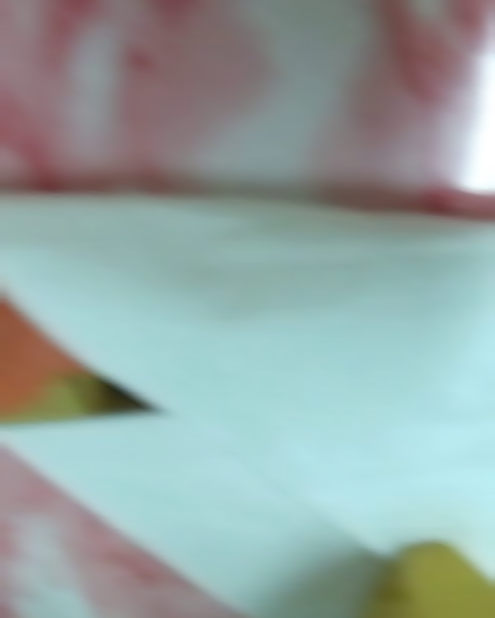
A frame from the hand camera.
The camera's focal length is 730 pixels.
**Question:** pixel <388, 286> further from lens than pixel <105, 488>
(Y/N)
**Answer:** N.

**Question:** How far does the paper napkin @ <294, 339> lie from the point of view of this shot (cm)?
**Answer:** Roughly 14.6 cm.

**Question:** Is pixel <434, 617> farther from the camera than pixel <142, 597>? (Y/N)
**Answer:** N.

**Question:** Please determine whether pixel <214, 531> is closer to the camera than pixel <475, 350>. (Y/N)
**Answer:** N.

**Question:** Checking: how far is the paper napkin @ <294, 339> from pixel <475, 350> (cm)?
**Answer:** Roughly 4.1 cm.

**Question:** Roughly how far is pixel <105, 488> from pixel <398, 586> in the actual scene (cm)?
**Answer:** Roughly 7.9 cm.

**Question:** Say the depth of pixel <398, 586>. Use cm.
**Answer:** Roughly 17.6 cm.

